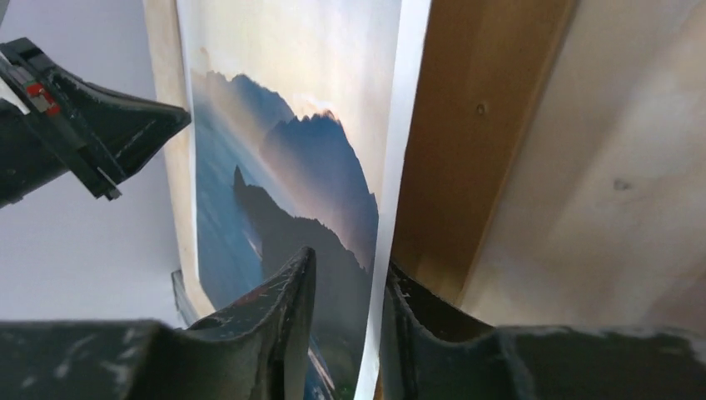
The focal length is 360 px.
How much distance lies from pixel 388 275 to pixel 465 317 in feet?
0.113

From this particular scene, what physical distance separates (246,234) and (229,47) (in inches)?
5.37

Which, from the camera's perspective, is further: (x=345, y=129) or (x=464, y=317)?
(x=345, y=129)

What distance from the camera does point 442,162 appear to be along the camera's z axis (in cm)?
12.5

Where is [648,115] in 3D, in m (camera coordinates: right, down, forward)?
(0.066, -0.019, 0.080)

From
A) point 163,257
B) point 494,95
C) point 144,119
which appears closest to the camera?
point 494,95

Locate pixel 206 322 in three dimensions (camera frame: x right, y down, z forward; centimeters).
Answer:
(-3.0, 2.4, 7.3)

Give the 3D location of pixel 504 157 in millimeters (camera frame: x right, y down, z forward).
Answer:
(45, -13, 107)

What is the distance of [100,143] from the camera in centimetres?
25.6

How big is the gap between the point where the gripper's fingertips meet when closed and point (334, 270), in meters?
0.046

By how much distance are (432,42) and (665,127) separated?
0.067 meters

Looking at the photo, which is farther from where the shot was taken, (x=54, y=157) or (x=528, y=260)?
(x=54, y=157)

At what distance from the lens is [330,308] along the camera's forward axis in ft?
0.663

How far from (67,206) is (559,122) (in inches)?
22.41

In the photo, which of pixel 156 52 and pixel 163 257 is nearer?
pixel 156 52

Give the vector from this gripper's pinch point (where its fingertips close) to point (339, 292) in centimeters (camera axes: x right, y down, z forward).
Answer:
(-0.4, 2.8, 4.3)

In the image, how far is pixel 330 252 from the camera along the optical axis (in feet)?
0.626

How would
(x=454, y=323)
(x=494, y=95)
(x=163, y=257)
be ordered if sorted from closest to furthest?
(x=454, y=323) → (x=494, y=95) → (x=163, y=257)

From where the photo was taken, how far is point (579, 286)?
0.100 meters

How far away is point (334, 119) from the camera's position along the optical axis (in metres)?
0.163

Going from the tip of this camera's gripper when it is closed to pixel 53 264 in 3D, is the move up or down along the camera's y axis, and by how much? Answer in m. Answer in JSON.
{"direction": "down", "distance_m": 0.065}

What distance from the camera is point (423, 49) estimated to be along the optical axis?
0.383 ft

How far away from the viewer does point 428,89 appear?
0.121 metres

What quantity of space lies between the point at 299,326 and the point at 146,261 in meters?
0.582

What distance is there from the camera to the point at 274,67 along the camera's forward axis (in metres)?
0.194

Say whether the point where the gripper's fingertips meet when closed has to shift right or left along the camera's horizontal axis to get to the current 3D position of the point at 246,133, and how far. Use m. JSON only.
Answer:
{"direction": "left", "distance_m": 0.068}
